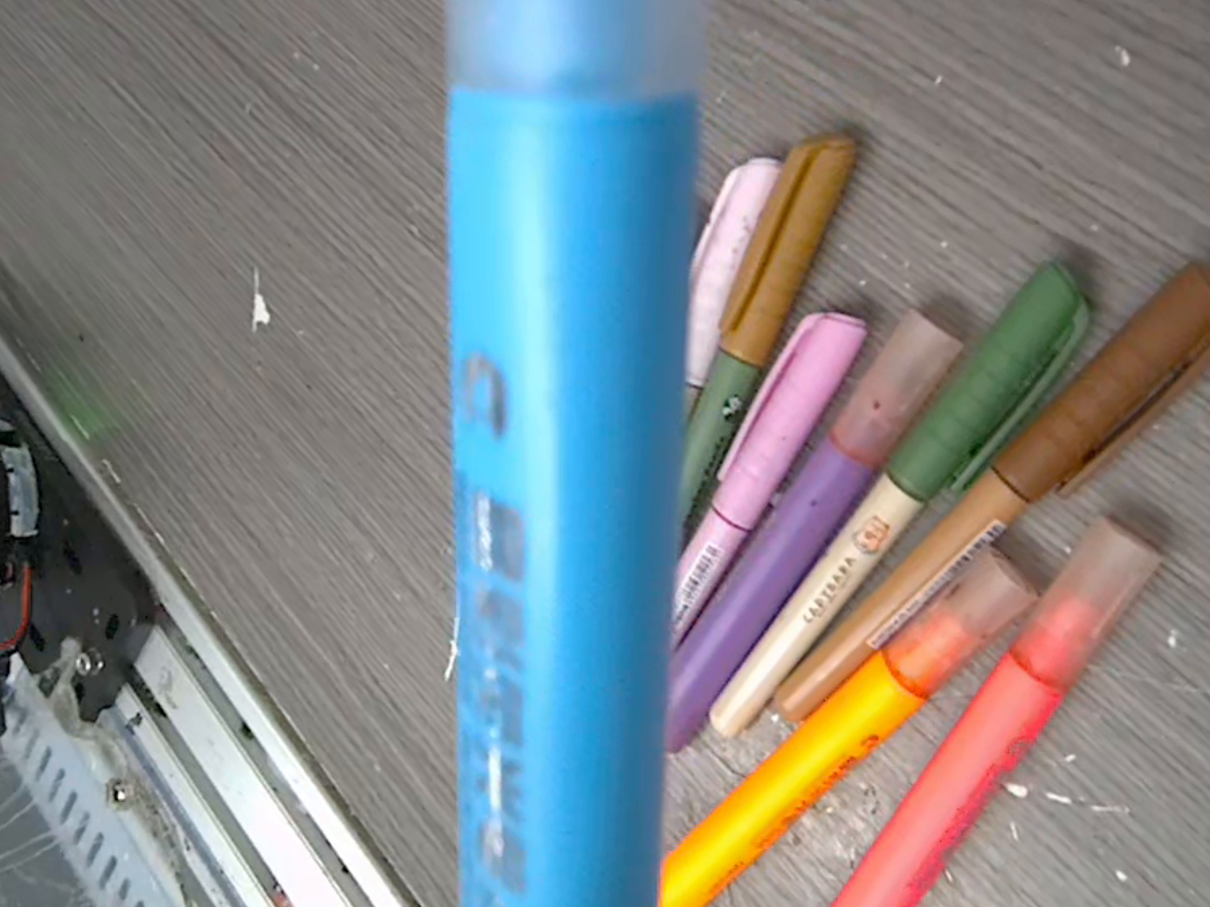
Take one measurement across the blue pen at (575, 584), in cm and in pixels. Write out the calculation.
Physical size ~ 1.4 cm
Endpoints: (455, 582), (671, 587)
Size in pixels = sqrt((671 - 455)**2 + (587 - 582)**2) = 216 px
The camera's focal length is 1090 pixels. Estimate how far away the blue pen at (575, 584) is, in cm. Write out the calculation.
Distance from the camera = focal length * physical size / size in pixels = 1090 * 1.4 / 216 = 7.1 cm
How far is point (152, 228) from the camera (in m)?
0.44
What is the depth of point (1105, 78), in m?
0.25
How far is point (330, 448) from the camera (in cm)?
38.7
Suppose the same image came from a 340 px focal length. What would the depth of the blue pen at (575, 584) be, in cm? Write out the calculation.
Distance from the camera = focal length * physical size / size in pixels = 340 * 1.4 / 216 = 2.2 cm
